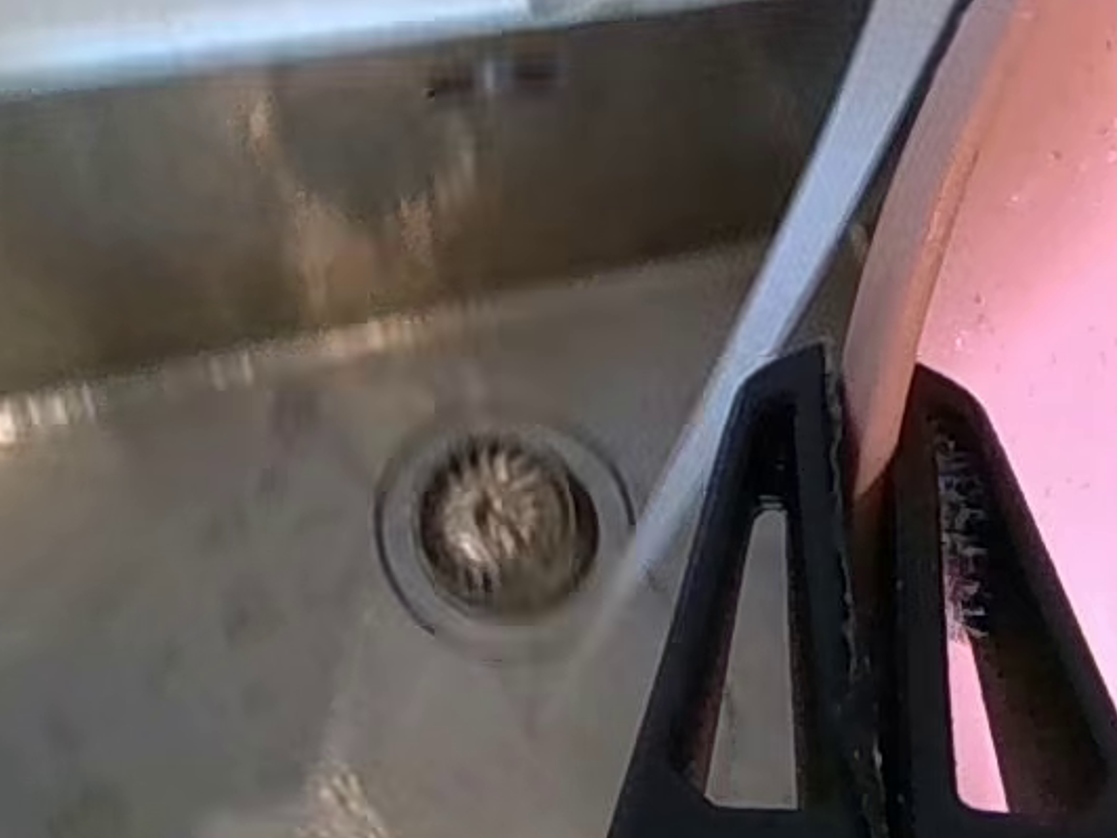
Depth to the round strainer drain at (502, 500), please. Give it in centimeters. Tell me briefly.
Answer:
The round strainer drain at (502, 500) sits about 63.6 cm away.
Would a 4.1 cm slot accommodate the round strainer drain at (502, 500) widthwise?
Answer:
No.
